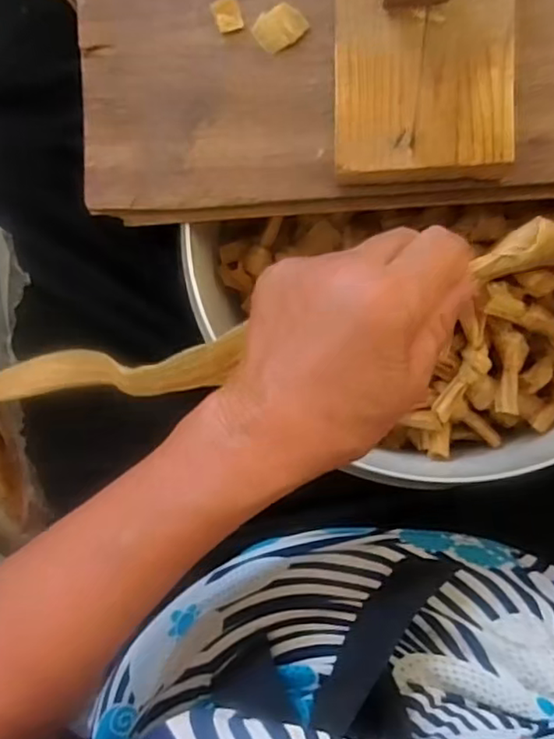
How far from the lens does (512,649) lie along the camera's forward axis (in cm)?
26.0

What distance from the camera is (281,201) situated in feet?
1.13

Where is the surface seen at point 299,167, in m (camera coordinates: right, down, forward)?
(0.012, -0.110, 0.339)

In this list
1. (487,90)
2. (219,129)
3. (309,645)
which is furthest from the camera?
(219,129)

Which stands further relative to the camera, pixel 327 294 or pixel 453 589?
pixel 453 589

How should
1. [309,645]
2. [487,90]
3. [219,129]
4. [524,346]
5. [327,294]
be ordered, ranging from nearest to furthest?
[327,294] < [309,645] < [487,90] < [219,129] < [524,346]

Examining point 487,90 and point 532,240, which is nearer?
point 532,240

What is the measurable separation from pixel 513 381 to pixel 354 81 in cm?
20.0

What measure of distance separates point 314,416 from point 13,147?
1.114 ft

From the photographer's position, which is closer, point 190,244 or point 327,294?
point 327,294

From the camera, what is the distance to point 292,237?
0.43 m

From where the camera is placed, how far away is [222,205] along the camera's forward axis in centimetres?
34.9

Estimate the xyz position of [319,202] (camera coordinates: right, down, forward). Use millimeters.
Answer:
(24, -93, 347)

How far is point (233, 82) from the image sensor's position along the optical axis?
344 mm

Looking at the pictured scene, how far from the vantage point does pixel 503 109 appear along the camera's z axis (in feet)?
1.02

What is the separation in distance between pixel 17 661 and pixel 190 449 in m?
0.10

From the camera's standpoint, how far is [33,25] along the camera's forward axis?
0.51 meters

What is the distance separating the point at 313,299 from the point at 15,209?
26.3 cm

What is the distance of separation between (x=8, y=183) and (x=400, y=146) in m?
0.27

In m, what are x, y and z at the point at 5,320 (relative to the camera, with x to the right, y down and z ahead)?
(-0.167, -0.030, 0.380)

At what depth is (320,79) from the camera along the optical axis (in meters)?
0.34

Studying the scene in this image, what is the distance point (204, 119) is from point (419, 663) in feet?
0.96

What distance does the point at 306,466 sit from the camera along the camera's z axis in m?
0.24
